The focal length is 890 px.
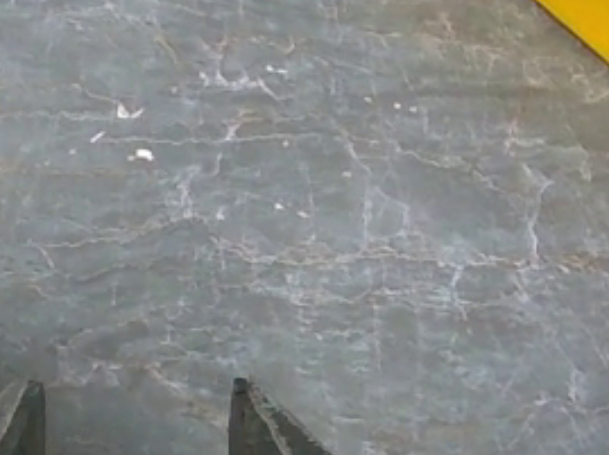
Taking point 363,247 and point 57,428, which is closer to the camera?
point 57,428

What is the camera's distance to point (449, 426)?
346 millimetres

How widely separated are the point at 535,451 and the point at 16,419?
26.7cm

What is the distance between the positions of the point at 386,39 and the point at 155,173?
0.432 feet

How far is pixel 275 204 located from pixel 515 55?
0.141m

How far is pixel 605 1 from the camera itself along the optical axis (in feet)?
1.380

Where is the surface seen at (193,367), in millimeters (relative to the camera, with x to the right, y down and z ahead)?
(-44, 55, 345)

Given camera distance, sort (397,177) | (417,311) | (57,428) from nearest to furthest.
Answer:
(57,428) → (417,311) → (397,177)

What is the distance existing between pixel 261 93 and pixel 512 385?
0.554 feet

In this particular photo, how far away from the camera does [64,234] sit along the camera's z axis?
14.47 inches

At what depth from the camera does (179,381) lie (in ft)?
1.120

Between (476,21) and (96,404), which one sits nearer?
(96,404)

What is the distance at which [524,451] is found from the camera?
0.346 meters

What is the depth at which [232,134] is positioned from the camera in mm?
402

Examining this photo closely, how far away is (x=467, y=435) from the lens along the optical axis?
1.134ft

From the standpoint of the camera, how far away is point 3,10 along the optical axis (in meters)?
0.425

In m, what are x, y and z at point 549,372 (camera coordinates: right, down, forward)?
(0.094, 0.057, 0.363)

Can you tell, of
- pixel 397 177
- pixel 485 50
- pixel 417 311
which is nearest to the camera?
pixel 417 311

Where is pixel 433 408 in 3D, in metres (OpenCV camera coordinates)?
(0.049, 0.070, 0.349)

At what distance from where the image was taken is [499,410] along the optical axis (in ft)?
1.156

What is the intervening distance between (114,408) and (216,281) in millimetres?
68

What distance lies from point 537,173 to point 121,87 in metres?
0.189

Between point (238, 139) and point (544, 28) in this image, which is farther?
point (544, 28)
